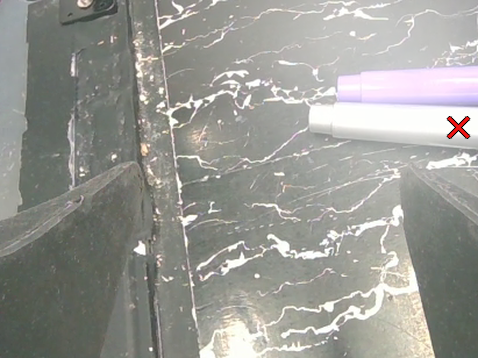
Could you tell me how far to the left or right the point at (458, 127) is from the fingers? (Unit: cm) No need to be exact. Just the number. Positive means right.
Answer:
15
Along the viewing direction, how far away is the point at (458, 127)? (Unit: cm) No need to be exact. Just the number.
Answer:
36
